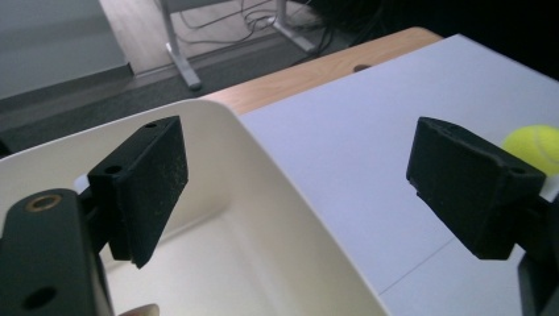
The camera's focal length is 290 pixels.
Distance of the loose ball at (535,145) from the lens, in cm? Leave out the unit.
33.0
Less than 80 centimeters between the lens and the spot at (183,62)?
no
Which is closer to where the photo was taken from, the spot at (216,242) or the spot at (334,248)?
spot at (334,248)
